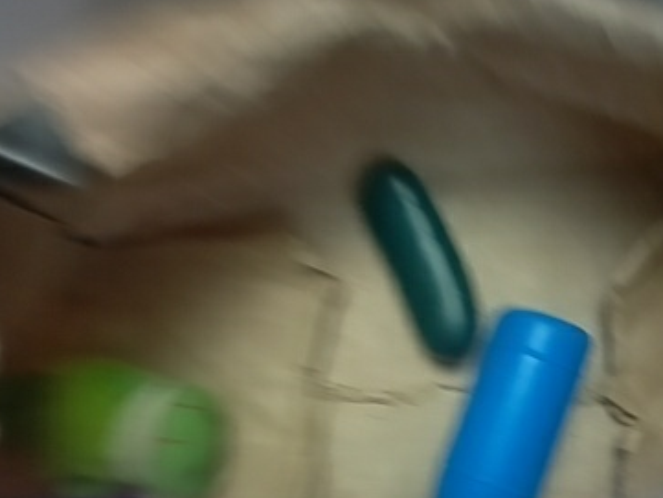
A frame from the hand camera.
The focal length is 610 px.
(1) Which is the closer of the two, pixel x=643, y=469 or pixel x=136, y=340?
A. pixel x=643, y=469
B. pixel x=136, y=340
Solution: A.
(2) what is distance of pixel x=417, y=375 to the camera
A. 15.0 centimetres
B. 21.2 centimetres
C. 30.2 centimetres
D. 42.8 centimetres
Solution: B.
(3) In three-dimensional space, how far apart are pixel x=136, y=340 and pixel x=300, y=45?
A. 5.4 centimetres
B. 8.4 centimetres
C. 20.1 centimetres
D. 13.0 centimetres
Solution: D.
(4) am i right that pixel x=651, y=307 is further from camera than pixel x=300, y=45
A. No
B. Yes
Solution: B.
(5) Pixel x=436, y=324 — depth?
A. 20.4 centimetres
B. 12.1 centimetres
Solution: A.
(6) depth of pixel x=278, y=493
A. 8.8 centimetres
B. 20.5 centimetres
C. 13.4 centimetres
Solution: B.
